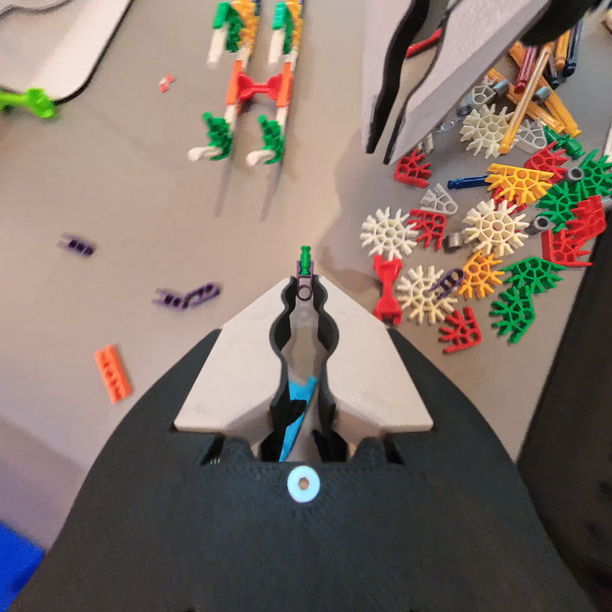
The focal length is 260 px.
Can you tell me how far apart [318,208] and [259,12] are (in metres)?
0.18

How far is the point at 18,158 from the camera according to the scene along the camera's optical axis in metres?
0.21

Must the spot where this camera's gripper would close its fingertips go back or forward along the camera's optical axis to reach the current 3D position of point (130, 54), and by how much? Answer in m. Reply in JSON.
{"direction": "forward", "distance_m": 0.063}

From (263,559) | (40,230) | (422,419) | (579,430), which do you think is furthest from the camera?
(40,230)

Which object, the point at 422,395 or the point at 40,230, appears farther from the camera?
the point at 40,230

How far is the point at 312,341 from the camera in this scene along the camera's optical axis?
17.3 cm

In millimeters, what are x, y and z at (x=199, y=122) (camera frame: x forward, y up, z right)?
(201, 143, -83)

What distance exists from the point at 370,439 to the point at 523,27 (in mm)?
134

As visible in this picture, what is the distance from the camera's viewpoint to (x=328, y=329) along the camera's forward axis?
0.326ft

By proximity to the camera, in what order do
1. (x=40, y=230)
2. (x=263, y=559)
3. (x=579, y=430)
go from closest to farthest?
(x=263, y=559)
(x=579, y=430)
(x=40, y=230)

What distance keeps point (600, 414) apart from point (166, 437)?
207 millimetres

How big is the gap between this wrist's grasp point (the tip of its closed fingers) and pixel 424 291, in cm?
8.1

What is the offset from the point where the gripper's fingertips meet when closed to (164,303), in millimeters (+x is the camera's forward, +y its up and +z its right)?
(25, -14, -98)

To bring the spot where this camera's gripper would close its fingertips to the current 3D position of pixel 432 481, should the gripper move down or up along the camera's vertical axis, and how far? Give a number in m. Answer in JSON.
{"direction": "down", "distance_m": 0.049}

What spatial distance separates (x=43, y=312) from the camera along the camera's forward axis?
0.19 meters

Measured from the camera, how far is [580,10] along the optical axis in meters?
0.09

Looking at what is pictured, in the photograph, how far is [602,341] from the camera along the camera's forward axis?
5.72 inches

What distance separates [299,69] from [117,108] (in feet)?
0.49

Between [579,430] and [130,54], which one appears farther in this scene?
[130,54]

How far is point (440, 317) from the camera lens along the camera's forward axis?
16.4 centimetres

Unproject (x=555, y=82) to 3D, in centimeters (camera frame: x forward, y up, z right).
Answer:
(17.8, 15.5, 17.3)

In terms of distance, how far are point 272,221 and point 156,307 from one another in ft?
0.34

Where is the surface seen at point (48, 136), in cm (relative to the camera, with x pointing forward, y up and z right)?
(20.9, 13.7, -20.9)

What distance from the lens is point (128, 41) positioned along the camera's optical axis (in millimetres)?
216

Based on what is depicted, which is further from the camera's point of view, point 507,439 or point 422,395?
point 507,439

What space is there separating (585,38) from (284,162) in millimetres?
236

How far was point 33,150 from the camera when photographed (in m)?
0.21
